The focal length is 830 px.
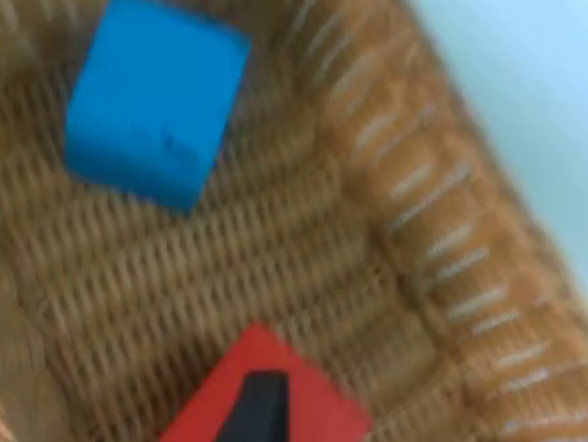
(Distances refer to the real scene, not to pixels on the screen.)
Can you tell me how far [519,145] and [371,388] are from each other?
13.6cm

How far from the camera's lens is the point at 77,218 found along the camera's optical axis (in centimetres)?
30.6

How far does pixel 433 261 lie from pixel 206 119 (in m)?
0.11

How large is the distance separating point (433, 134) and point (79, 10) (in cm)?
14.2

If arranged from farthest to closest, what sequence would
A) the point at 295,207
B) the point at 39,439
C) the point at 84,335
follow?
the point at 295,207 → the point at 84,335 → the point at 39,439

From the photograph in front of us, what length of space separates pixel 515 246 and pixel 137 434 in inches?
5.76

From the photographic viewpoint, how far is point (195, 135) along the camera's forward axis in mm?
268

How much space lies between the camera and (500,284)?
0.979 ft

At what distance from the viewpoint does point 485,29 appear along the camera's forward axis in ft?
1.28

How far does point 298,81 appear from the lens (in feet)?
1.12

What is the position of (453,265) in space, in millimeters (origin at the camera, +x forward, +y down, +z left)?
(312, 17, -59)

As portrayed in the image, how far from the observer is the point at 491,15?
393 millimetres

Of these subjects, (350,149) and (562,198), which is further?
(562,198)

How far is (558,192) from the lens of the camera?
374mm

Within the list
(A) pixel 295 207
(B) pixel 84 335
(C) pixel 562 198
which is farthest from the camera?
(C) pixel 562 198

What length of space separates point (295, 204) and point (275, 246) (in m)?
0.02

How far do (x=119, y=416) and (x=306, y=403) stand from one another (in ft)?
0.24

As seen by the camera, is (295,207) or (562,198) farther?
(562,198)

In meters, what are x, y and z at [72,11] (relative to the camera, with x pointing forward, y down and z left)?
(0.312, -0.080, 0.084)

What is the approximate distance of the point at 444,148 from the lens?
0.30 metres

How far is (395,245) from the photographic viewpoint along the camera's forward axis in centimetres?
32.9

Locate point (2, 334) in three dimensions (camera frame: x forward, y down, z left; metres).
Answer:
(0.260, 0.036, 0.091)

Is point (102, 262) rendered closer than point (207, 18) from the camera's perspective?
Yes
